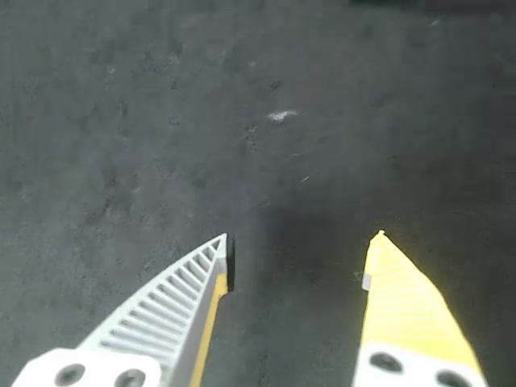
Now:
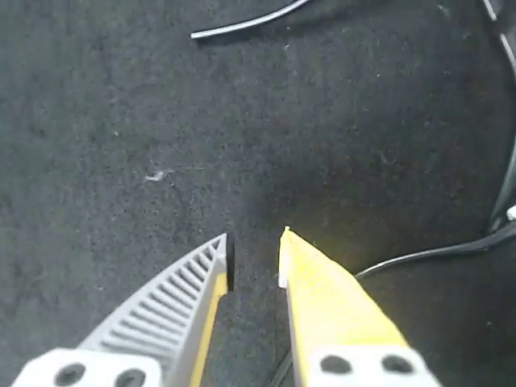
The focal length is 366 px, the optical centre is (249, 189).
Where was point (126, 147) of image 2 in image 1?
[254, 83]
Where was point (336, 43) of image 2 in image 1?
[479, 29]
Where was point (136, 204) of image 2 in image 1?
[249, 140]
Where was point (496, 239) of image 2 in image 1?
out of view
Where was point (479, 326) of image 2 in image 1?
out of view
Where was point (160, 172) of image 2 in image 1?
[281, 115]
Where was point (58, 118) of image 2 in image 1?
[196, 43]
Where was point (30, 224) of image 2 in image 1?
[140, 138]
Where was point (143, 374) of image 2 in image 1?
on the gripper
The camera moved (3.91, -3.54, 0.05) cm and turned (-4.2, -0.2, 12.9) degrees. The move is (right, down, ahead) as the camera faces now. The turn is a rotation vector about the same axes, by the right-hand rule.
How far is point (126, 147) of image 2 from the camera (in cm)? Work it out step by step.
In image 1: (254, 83)
Lens distortion: small
Corrected for the turn = (254, 83) rotated by (4.2, 0.2, -12.9) degrees = (228, 55)
Parallax in x = 228 − 126 = 102 px
Pixels from centre = 228 − 249 = -21 px
Depth = (focal length × move right − pixels from centre × move ahead) / parallax = (366 × 3.91 − (-21) × 0.05) / 102 = (1431.06 − (-1.05)) / 102 = 1432.11 / 102 = 14.0 cm
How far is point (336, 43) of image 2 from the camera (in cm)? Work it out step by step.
In image 1: (479, 29)
Lens distortion: small
Corrected for the turn = (479, 29) rotated by (4.2, 0.2, -12.9) degrees = (444, -55)
Parallax in x = 444 − 336 = 108 px
Pixels from centre = 444 − 249 = 195 px
Depth = (focal length × move right − pixels from centre × move ahead) / parallax = (366 × 3.91 − 195 × 0.05) / 108 = (1431.06 − 9.75) / 108 = 1421.31 / 108 = 13.2 cm
